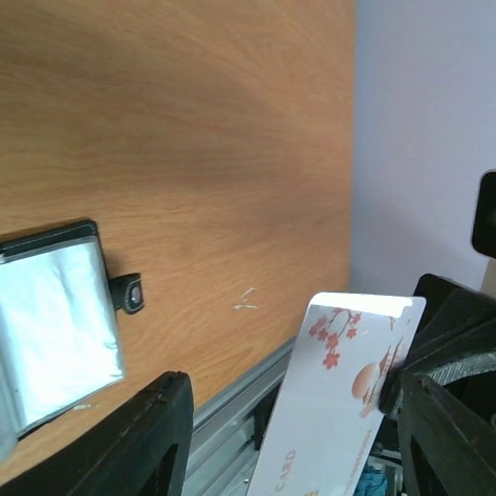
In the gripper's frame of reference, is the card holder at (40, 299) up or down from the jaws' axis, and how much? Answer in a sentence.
You'd move 0.045 m down.

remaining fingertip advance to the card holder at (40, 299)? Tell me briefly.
Around 0.107 m to go.

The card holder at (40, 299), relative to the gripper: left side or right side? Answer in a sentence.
For the card holder at (40, 299), it's left.

